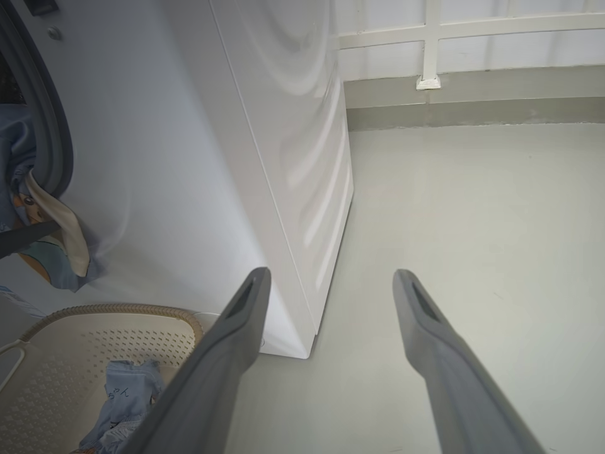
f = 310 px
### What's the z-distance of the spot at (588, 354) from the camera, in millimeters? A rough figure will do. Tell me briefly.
Depth: 339 mm.

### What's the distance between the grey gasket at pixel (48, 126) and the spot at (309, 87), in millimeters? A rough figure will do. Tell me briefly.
About 248 mm, straight-line.

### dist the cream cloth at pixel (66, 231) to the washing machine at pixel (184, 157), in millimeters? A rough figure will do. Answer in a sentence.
I get 204 mm.

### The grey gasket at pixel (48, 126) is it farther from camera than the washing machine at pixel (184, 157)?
yep

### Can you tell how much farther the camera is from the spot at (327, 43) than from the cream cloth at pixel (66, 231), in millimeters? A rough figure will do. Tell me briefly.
Something like 79 mm.

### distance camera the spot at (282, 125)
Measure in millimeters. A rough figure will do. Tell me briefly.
Depth: 287 mm.

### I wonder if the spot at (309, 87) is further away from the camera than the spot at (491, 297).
nope

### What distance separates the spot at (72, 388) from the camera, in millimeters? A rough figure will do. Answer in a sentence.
The depth is 460 mm.

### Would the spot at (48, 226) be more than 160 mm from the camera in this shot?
yep

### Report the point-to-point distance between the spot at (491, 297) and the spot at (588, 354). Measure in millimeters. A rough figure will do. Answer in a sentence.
It's about 124 mm.

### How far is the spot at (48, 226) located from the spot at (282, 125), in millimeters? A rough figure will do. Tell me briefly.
Estimated: 257 mm.

